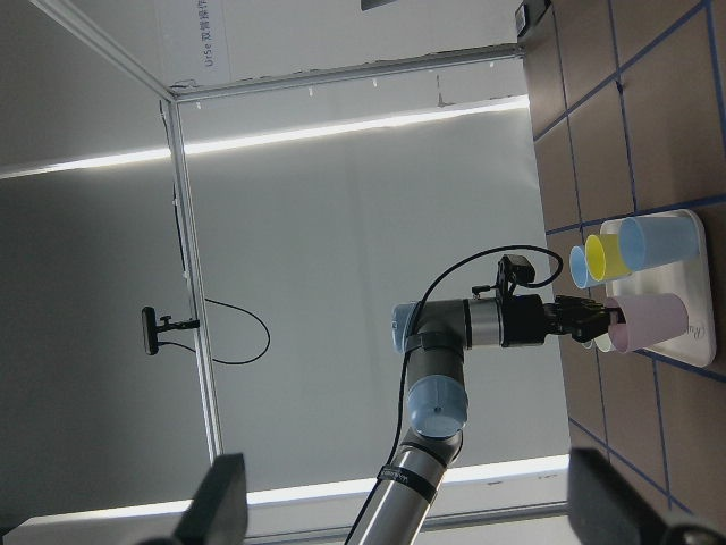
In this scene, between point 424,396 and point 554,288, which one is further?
point 554,288

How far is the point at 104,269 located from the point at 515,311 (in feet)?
7.89

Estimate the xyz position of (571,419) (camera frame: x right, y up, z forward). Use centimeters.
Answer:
(51.7, -36.9, 132.4)

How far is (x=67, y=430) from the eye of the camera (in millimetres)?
2636

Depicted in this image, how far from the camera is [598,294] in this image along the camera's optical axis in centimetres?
107.0

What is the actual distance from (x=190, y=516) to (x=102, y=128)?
2890 millimetres

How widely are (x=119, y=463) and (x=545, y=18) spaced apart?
2.65m

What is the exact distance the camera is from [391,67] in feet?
4.64

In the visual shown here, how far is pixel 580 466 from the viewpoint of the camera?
5.40 inches

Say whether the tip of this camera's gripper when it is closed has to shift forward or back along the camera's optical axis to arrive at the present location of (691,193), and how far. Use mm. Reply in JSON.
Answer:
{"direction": "forward", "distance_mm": 557}

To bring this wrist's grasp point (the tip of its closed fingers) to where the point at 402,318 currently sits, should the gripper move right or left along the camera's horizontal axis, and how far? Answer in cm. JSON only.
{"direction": "right", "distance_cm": 4.0}

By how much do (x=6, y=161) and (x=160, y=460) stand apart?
168.3cm

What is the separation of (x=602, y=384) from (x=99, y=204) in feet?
7.95

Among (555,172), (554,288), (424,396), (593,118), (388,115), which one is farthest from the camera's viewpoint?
(388,115)

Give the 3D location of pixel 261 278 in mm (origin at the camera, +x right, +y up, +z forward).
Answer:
(-513, -30, 2606)

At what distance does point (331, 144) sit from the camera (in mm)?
2572

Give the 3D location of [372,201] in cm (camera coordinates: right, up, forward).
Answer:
(3.5, 34.5, 256.4)

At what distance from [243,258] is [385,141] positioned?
90.1 centimetres

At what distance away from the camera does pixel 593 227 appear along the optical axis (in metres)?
1.05

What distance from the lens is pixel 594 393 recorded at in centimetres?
114.9

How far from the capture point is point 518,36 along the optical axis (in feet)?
4.43

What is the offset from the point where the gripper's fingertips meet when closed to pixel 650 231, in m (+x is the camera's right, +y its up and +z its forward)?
(0.365, 0.113, 0.536)

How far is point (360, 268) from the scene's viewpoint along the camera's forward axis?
2574 mm

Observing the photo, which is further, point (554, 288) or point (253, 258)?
point (253, 258)

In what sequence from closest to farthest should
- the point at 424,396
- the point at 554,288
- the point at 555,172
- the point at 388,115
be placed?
the point at 424,396 → the point at 555,172 → the point at 554,288 → the point at 388,115

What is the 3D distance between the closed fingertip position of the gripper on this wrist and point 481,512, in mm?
1458

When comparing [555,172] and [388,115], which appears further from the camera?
[388,115]
